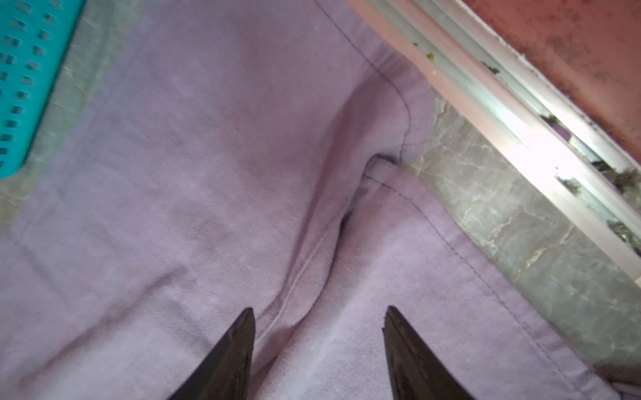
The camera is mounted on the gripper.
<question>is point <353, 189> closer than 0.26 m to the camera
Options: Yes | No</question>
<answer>Yes</answer>
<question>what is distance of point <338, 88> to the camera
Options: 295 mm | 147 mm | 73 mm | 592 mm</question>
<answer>147 mm</answer>
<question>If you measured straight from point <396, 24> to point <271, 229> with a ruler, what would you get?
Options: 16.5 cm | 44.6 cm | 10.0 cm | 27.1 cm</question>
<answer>16.5 cm</answer>
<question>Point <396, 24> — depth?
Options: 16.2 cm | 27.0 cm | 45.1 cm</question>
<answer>16.2 cm</answer>
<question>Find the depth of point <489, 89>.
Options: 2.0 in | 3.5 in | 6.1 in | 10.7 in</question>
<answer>6.1 in</answer>
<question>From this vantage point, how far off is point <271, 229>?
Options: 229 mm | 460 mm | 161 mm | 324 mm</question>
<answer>161 mm</answer>
